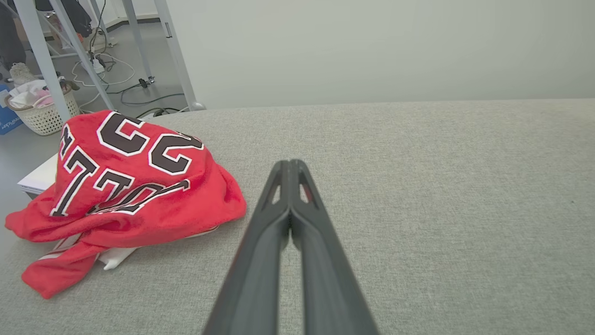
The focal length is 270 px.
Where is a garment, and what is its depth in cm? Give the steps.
Location: (142, 191)
Endpoints: (81, 115), (136, 247)
Size in pixels = √((136 − 81)² + (247 − 115)²) = 143 px
True size ≈ 12.9 cm
Depth = focal length × true size / size in pixels = 270 × 12.9 / 143 = 24.4 cm
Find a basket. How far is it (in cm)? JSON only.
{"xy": [41, 118], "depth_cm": 113.2}
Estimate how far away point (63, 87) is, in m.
1.219
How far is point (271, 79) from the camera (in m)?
0.683
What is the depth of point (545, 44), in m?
0.545
